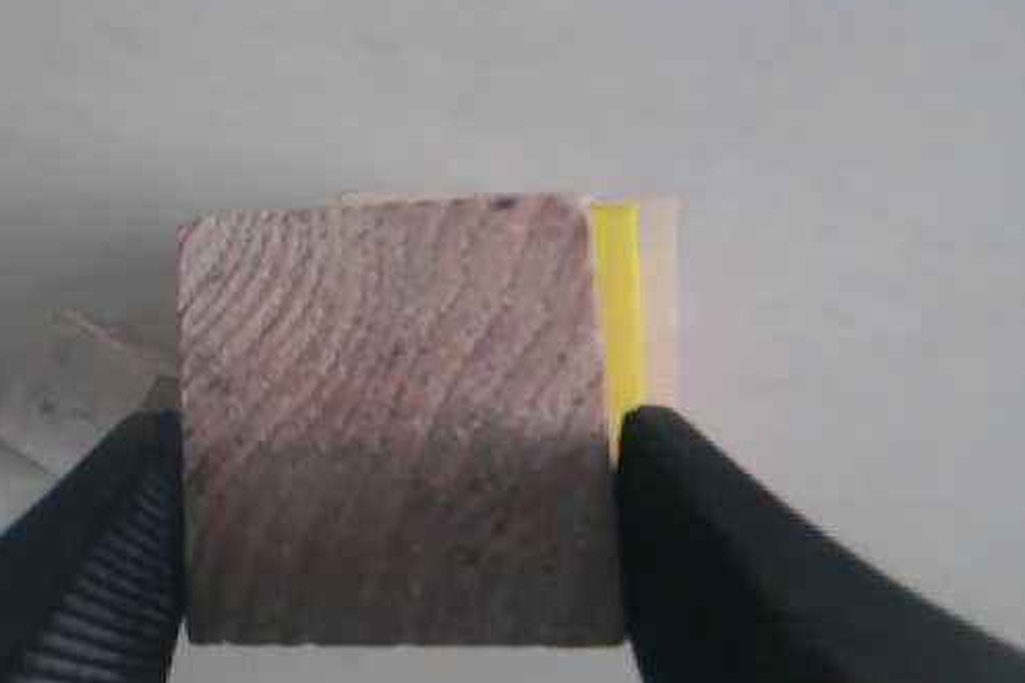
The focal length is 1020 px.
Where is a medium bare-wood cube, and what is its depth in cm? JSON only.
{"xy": [398, 474], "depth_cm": 9.9}
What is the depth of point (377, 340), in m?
0.111
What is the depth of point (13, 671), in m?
0.071
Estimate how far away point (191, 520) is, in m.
0.111
